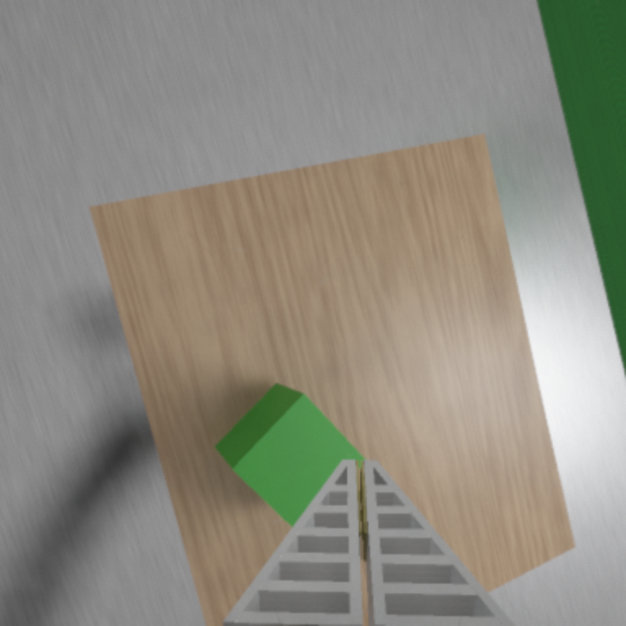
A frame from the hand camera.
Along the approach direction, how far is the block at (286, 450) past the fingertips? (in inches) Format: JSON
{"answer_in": 3.0}
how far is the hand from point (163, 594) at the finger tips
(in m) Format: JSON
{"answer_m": 0.181}
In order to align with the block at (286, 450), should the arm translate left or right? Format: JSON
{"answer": "left"}
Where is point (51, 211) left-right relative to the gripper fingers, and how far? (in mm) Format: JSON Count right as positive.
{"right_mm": -144}
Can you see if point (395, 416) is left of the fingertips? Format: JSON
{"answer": false}
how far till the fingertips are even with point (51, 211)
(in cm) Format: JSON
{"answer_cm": 13.6}
